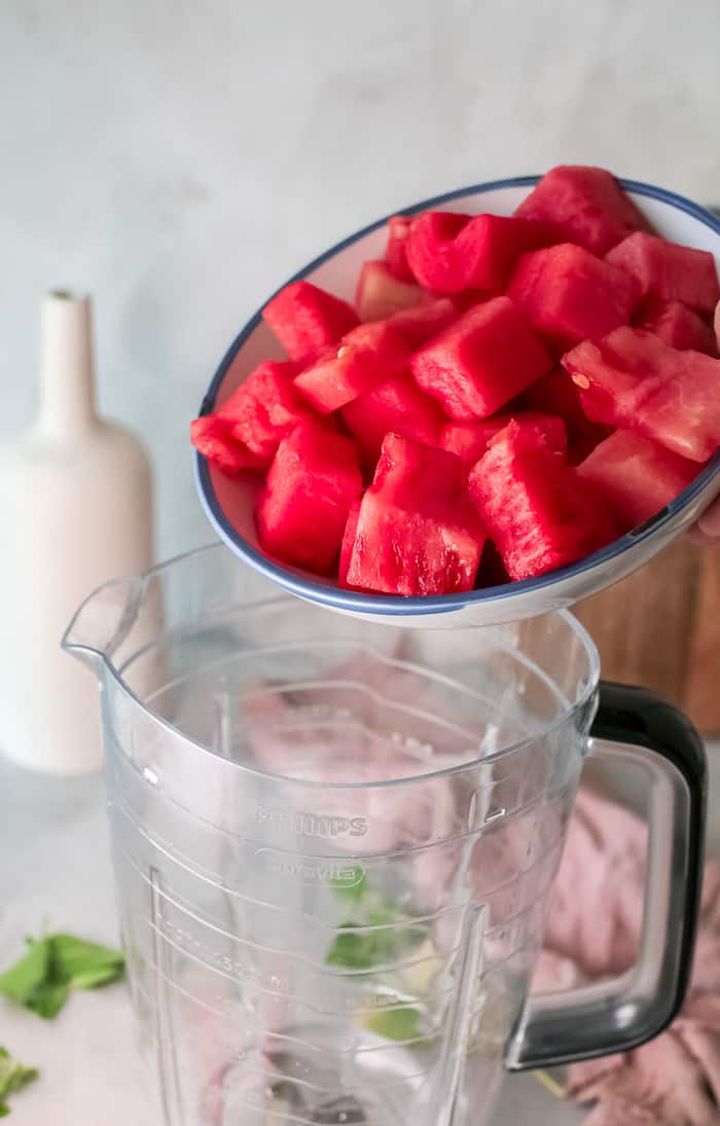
Let me know the length of the bottle neck. Roughly is fine.
Answer: 6 cm.
How far apart are the bottle neck seen at (67, 365) and the mint leaf seen at (84, 961) in real space, point to point? Roughly is fine.
Answer: 25 cm.
Tell me the width of the black blender handle in the real world. Roughly is fine.
Answer: 3 cm.
I'd like to know the width of the watermelon chunk seen at (416, 524). Roughly is fine.
Answer: 4 cm.
Let me check the distance from the blender pouring spout seen at (105, 621) to the watermelon chunk seen at (416, 524). Roughly is fine.
Answer: 12 cm.
What distance is the black blender handle from the camera at? Roughly is fine.
Answer: 58 cm.
Find the distance between the blender pouring spout and the camera. Roughly is fine.
Answer: 61 cm.
The bottle neck — depth? Roughly is fine.
Answer: 78 cm.
